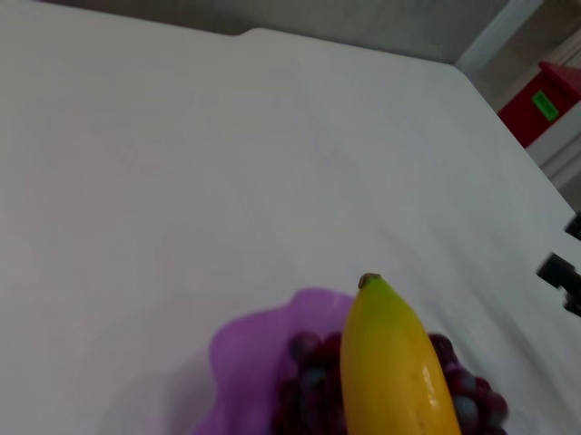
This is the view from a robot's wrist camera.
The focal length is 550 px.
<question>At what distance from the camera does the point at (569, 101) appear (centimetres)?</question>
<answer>150.4</answer>
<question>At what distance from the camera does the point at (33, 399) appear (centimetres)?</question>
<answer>29.2</answer>
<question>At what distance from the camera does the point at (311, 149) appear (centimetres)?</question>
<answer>57.3</answer>
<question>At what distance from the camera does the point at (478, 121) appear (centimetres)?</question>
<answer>84.9</answer>
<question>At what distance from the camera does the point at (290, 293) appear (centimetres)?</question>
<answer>42.7</answer>
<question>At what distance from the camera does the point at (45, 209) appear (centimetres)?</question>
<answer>36.8</answer>
